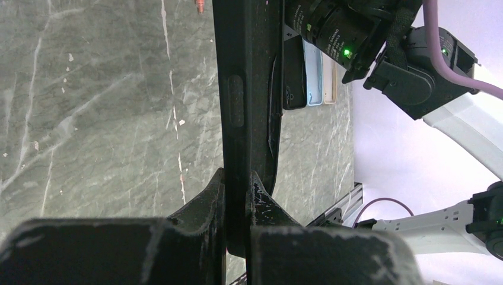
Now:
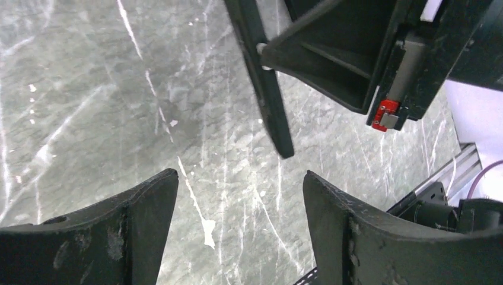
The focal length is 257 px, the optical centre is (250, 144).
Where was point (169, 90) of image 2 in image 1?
[184, 93]
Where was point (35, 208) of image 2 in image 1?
[46, 177]
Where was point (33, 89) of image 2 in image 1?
[71, 59]
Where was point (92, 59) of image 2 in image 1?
[129, 46]
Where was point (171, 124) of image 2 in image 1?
[180, 123]
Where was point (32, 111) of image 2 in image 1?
[65, 80]
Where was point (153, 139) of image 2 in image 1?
[163, 133]
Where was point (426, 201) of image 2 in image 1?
[331, 221]
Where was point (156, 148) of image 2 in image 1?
[164, 142]
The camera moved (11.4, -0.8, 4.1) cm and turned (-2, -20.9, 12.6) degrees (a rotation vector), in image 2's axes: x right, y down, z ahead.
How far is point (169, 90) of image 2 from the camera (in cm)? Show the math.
In image 1: (184, 93)
Lens distortion: small
Without the rotation = (184, 93) rotated by (2, 20.9, -12.6) degrees = (268, 90)
Shift in x = 268 - 169 = 99 px
Pixels from centre = 268 - 250 = 18 px
Depth = (focal length × move right - pixels from centre × move ahead) / shift = (257 × 11.4 - 18 × 4.1) / 99 = (2929.8 - 73.8) / 99 = 2856 / 99 = 28.8 cm
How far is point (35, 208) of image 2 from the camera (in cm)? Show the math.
In image 1: (46, 177)
Lens distortion: small
Without the rotation = (46, 177) rotated by (2, 20.9, -12.6) degrees = (177, 190)
Shift in x = 177 - 35 = 142 px
Pixels from centre = 177 - 250 = -73 px
Depth = (focal length × move right - pixels from centre × move ahead) / shift = (257 × 11.4 - (-73) × 4.1) / 142 = (2929.8 - (-299.3)) / 142 = 3229.1 / 142 = 22.7 cm
